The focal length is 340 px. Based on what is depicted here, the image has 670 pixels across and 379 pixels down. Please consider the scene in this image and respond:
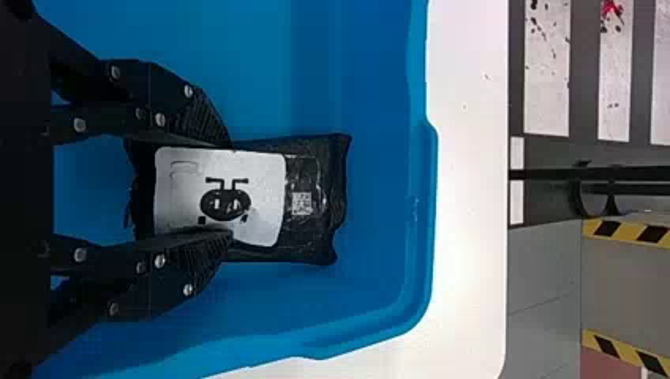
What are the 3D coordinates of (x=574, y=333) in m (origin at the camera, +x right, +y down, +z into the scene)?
(1.345, 0.838, 1.948)

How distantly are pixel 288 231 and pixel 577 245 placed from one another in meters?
2.239

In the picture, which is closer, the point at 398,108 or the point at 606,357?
the point at 398,108

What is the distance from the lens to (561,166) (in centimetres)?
181.2

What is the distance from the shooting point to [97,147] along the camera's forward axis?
0.182 metres

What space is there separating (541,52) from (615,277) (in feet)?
4.148

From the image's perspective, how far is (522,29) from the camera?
5.271 feet

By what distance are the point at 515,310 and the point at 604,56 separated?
5.190 ft

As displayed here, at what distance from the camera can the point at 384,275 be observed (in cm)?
20.9

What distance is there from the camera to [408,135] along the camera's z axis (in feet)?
0.662

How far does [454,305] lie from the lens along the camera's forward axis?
12.68 inches

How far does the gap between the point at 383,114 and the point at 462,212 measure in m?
0.157

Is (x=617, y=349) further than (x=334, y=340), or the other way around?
(x=617, y=349)

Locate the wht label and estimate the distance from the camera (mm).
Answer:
(261, 185), 194 mm

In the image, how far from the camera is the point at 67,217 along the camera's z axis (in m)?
0.177

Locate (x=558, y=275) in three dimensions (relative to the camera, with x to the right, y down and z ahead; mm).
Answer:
(1186, 475, 1844)

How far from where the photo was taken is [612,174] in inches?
45.81

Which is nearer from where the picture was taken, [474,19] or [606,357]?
[474,19]
